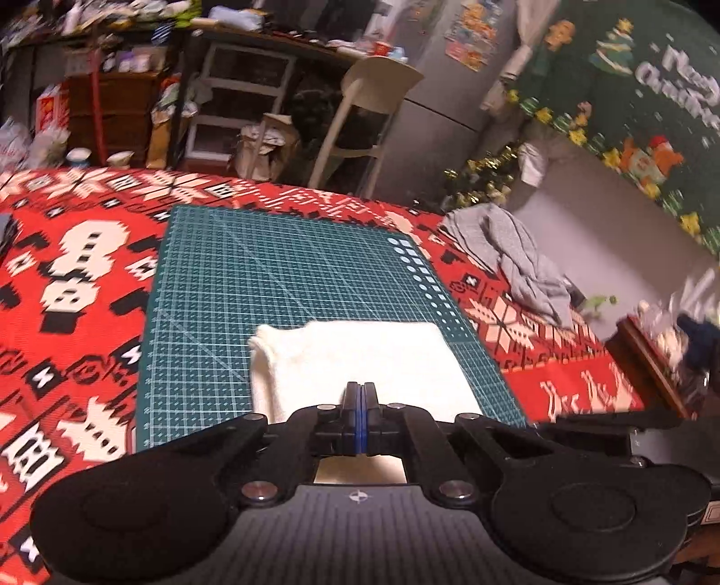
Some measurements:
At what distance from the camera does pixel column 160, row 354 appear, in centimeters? Pixel column 160, row 354 sits about 18.2 centimeters away.
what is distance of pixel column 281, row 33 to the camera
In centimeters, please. Looks like 110.0 centimeters.
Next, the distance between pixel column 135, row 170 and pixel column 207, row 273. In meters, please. It comes to 0.230 meters.
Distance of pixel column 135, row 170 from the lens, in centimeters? That's 32.3 centimeters.
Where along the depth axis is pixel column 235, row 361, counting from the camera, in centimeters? It's 20.3 centimeters away.
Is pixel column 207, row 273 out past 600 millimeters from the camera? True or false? false
